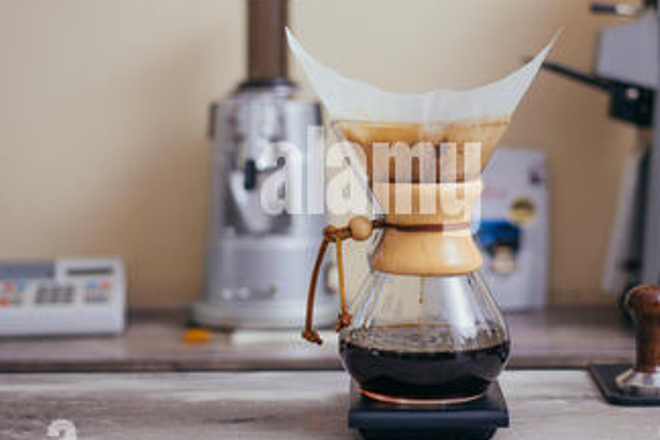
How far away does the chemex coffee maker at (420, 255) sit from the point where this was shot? approx. 131.7 cm
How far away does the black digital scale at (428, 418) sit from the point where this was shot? approx. 130.8 cm
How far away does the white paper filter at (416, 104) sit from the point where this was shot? approx. 129.9 cm
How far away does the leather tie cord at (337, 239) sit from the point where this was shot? approx. 132.5 cm
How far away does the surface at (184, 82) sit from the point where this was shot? approx. 193.3 cm
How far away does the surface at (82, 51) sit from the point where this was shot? approx. 192.1 cm
